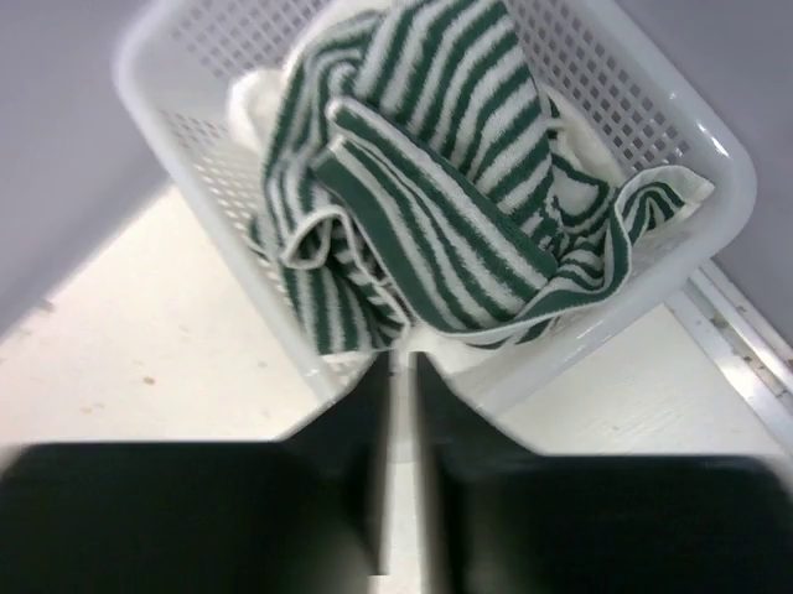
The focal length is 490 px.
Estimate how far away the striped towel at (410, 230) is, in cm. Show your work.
Actual size ≈ 18.6 cm
Opposite edges: (313, 341), (537, 86)
Size in the image = √((537 - 313)² + (341 - 86)²) = 339 px
Distance from the camera = focal length · actual size / size in the image = 490 · 18.6 / 339 = 26.9 cm
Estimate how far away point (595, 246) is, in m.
0.293
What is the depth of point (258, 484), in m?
0.032
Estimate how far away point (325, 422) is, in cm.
9.0
